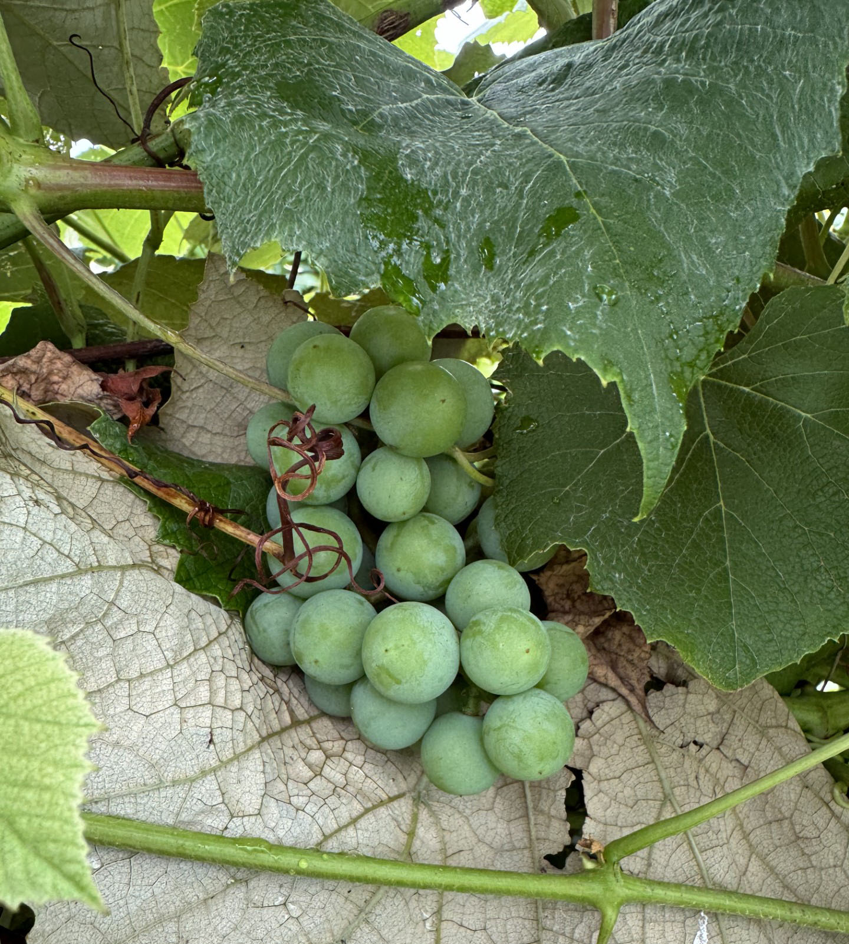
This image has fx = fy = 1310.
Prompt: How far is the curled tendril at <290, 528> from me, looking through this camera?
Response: 23.1 cm.

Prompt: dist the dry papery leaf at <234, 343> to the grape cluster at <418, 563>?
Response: 6.8 cm.

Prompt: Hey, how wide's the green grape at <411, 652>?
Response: 1.7 cm.

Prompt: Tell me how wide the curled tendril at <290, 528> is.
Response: 2.1 cm.

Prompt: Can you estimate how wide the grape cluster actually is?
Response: 5.6 cm.

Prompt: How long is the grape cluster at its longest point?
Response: 8.8 cm.

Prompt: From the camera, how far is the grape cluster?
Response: 23.4 cm.

